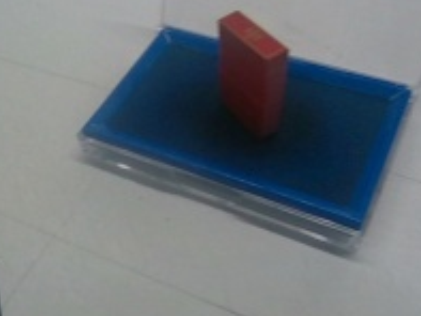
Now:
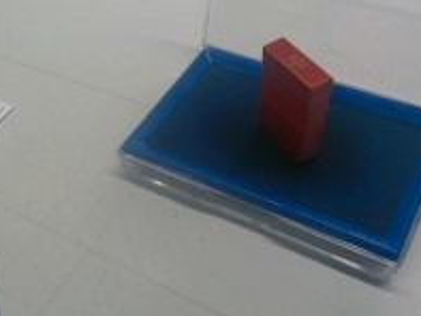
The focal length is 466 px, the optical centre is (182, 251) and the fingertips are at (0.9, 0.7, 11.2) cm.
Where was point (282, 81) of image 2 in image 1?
[239, 55]
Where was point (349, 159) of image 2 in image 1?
[310, 132]
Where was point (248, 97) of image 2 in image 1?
[208, 75]
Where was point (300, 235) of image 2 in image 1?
[265, 211]
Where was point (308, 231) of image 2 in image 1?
[273, 206]
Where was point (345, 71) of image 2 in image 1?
[303, 47]
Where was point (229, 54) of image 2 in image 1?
[188, 33]
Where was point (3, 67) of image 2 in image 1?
out of view
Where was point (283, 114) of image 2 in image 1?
[241, 89]
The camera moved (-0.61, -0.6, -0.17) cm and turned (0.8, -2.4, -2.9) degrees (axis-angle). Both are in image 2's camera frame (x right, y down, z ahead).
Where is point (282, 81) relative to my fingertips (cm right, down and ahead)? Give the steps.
Match in image 1: (239, 55)
Lens distortion: small
With the camera's turn undone = (239, 55) rotated by (-0.8, 2.4, 2.9) degrees = (268, 65)
Disparity in y = 65 - 81 = -16 px
Pixels from centre = 65 - 251 = -186 px
Depth = (focal length · move down - pixels from centre · move ahead) / disparity = (466 · (-0.6) - (-186) · (-0.17)) / (-16) = (-279.6 - 31.62) / (-16) = -311.22 / (-16) = 19.5 cm
Right of the camera = (x - centre x) · depth / focal length = (282 - 182) · 19.5 / 466 = 4.2 cm
Down from the camera = (y - centre y) · depth / focal length = (81 - 251) · 19.5 / 466 = -7.1 cm
Offset = (right, down, depth) - fingertips = (4.2, -7.1, 19.5) - (0.9, 0.7, 11.2) = (3.3, -7.8, 8.3) cm
Between the fingers? no
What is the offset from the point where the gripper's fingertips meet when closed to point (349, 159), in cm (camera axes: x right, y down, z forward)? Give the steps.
Match in image 1: (310, 132)
Lens distortion: small
With the camera's turn undone = (310, 132) rotated by (-0.8, 2.4, 2.9) degrees = (337, 145)
Disparity in y = 145 - 159 = -14 px
Pixels from centre = 145 - 251 = -106 px
Depth = (focal length · move down - pixels from centre · move ahead) / disparity = (466 · (-0.6) - (-106) · (-0.17)) / (-14) = (-279.6 - 18.02) / (-14) = -297.62 / (-14) = 21.3 cm
Right of the camera = (x - centre x) · depth / focal length = (349 - 182) · 21.3 / 466 = 7.6 cm
Down from the camera = (y - centre y) · depth / focal length = (159 - 251) · 21.3 / 466 = -4.2 cm
Offset = (right, down, depth) - fingertips = (7.6, -4.2, 21.3) - (0.9, 0.7, 11.2) = (6.7, -4.9, 10.1) cm
Between the fingers? no
